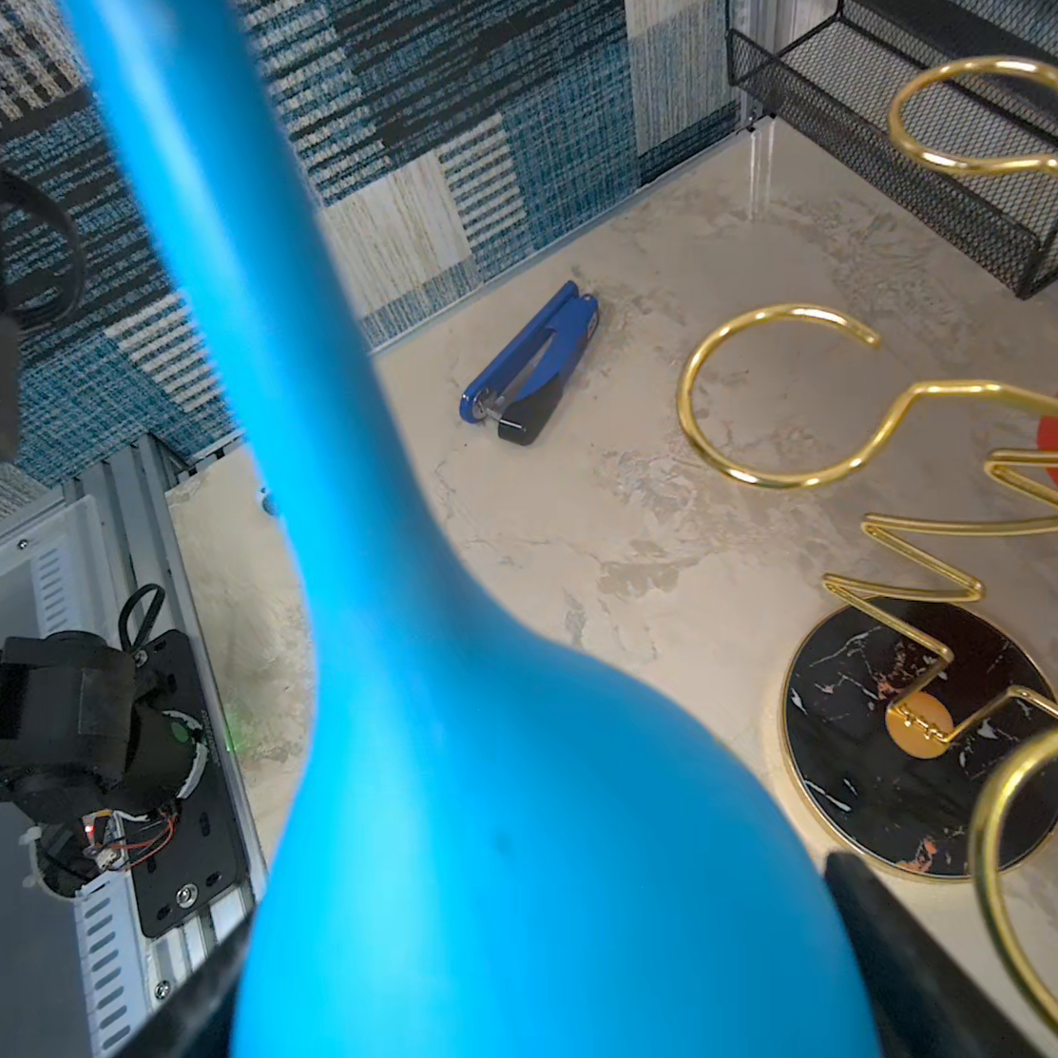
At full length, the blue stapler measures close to 13.6 cm.
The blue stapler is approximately 5.8 cm in width.
